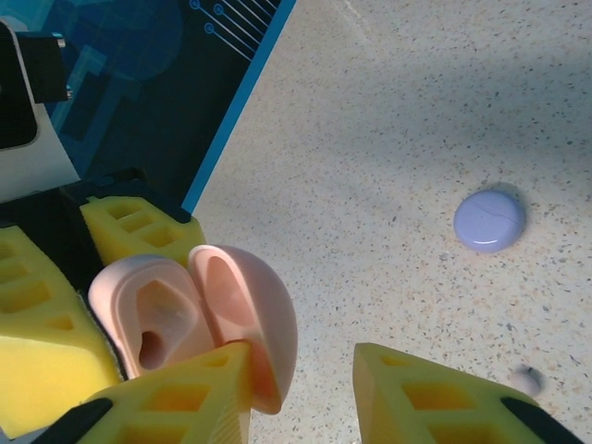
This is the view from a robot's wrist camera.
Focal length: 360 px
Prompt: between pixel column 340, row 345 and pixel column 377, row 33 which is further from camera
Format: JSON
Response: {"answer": "pixel column 377, row 33"}

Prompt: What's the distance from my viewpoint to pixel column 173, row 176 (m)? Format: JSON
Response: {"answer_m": 0.690}

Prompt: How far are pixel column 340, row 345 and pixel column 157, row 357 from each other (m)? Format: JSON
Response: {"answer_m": 0.289}

